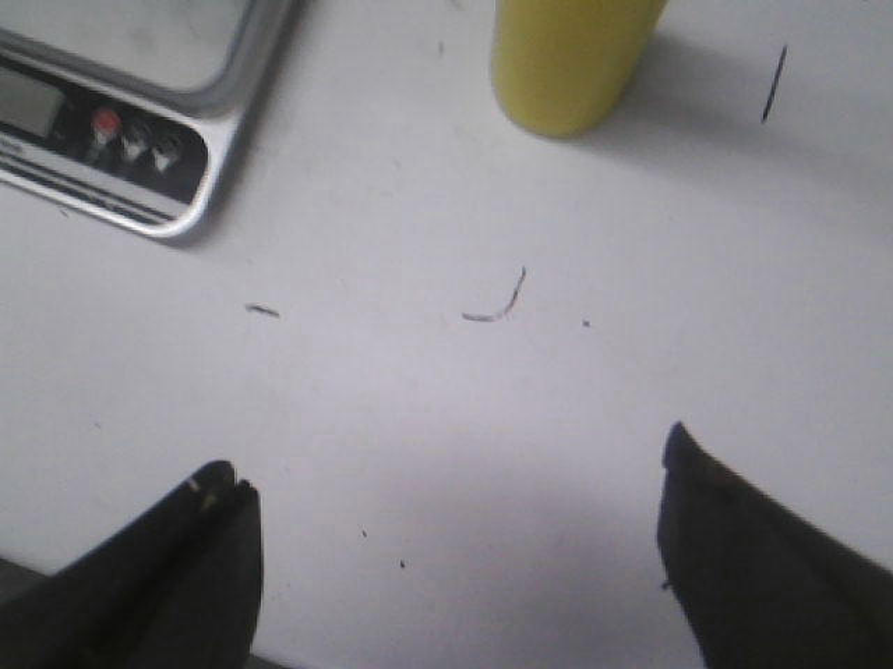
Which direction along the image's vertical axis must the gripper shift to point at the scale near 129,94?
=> up
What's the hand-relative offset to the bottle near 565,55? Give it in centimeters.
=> right 4 cm, up 7 cm and forward 18 cm
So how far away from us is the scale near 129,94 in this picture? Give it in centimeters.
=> 30 cm
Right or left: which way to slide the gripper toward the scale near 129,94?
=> left
